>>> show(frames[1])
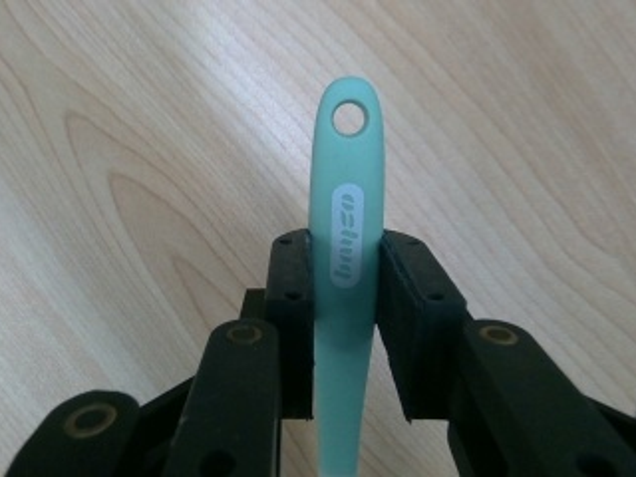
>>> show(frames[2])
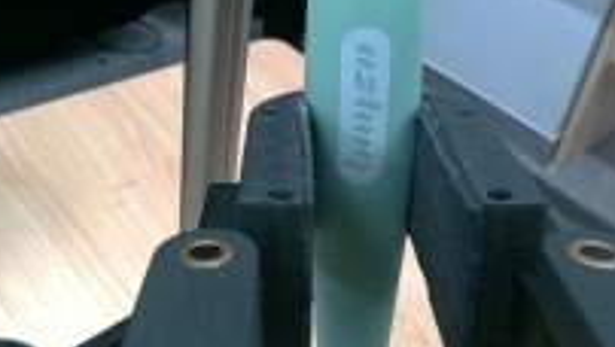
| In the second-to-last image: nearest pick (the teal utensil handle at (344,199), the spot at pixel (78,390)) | the teal utensil handle at (344,199) |
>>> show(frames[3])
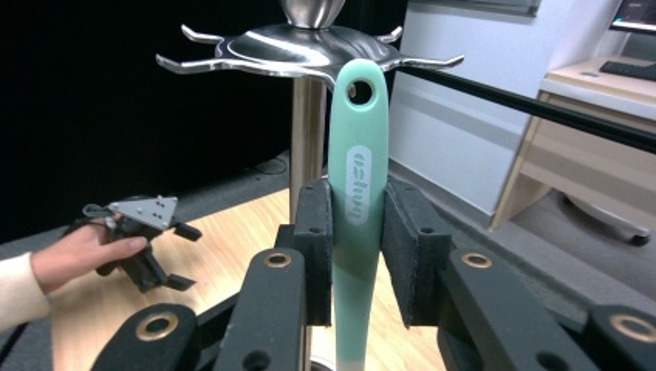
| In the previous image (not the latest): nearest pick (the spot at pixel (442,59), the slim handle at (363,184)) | the slim handle at (363,184) |
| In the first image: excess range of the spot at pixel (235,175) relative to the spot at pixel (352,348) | 0.056 meters |
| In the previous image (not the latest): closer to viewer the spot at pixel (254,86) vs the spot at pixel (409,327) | the spot at pixel (409,327) |
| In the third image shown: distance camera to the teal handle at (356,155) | 0.093 meters |
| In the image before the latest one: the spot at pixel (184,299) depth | 0.064 meters |
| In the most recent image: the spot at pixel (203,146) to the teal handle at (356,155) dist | 1.558 meters |
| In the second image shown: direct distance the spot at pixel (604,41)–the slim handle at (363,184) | 1.579 meters |
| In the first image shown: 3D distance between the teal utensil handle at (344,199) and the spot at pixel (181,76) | 0.103 meters |
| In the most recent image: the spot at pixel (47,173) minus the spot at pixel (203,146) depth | -0.342 meters |
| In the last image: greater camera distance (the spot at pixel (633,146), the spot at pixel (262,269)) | the spot at pixel (633,146) |
